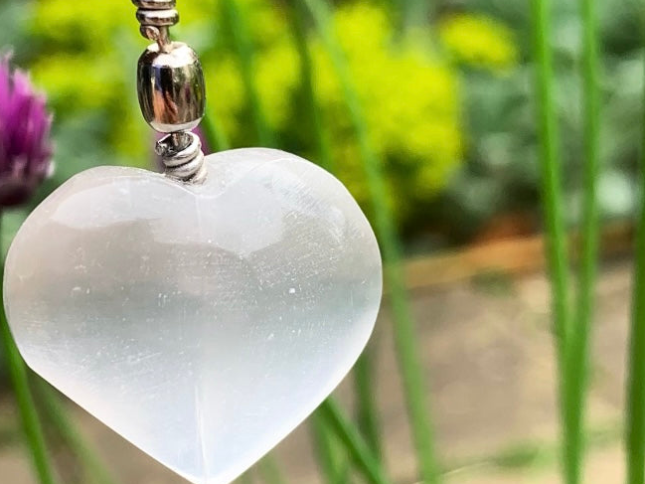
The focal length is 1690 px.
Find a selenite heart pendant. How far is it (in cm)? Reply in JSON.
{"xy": [198, 303], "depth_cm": 12.5}
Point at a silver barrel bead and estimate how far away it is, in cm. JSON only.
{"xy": [171, 87], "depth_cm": 13.1}
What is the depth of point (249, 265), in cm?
12.6
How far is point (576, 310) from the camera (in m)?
0.186
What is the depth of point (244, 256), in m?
0.125
